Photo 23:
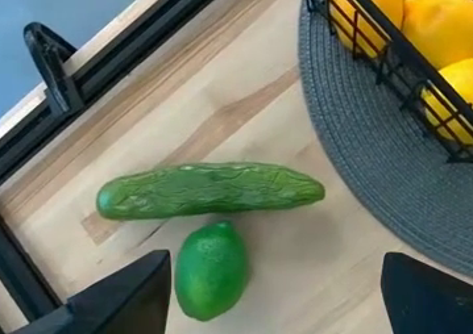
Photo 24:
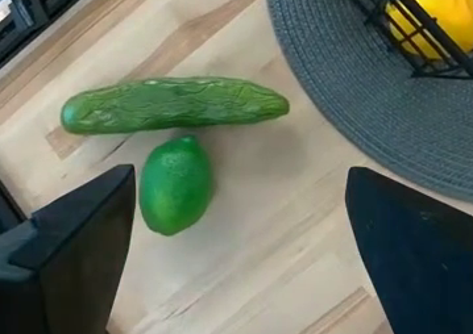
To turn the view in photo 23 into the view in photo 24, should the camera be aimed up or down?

down

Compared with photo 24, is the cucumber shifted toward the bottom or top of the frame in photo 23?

bottom

